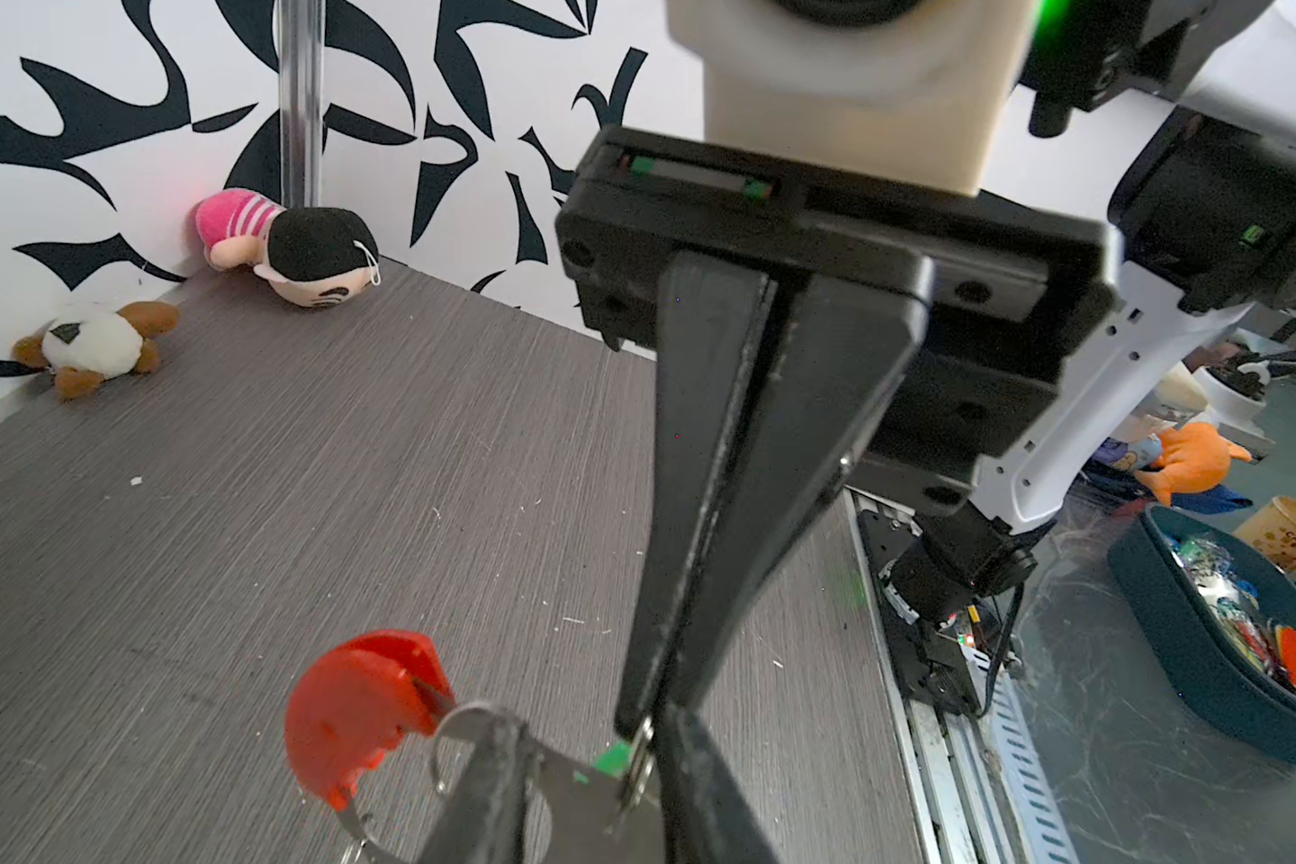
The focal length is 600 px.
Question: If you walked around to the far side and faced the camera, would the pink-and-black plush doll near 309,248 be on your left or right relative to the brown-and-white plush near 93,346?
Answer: left

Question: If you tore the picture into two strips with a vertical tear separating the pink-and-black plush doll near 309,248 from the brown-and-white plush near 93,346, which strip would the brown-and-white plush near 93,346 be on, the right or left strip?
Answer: left

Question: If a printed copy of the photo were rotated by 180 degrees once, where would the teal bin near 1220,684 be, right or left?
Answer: left

